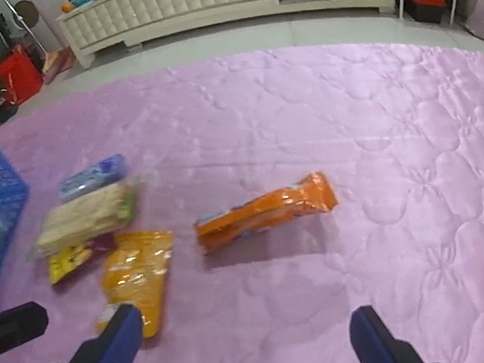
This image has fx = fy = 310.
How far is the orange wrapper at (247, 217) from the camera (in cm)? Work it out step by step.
Real size ≈ 10.5 cm
Edge pixels: (195, 236), (331, 188)
Apparent size = √((331 − 195)² + (236 − 188)²) = 144 px
Distance from the camera = focal length × real size ÷ apparent size = 310 × 10.5 ÷ 144 = 22.6 cm
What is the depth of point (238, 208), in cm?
22.2
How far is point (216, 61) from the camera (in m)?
0.377
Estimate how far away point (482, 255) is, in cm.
18.9
